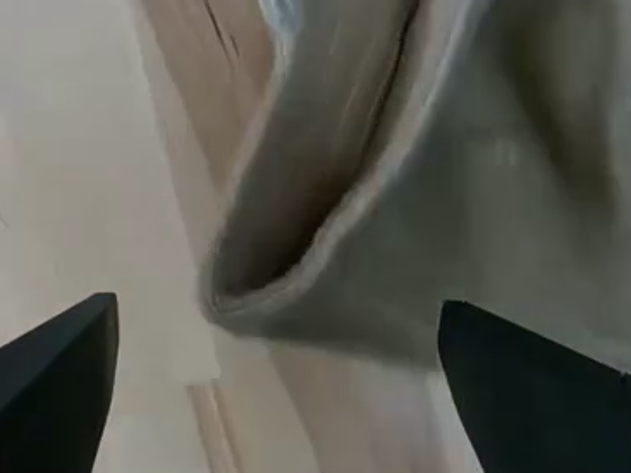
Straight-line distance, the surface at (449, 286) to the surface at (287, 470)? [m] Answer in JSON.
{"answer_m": 0.072}
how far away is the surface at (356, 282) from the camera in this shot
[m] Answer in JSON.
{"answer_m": 0.151}
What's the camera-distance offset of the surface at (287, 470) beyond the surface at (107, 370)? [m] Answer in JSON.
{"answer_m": 0.073}
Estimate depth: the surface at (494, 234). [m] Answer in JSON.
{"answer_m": 0.156}
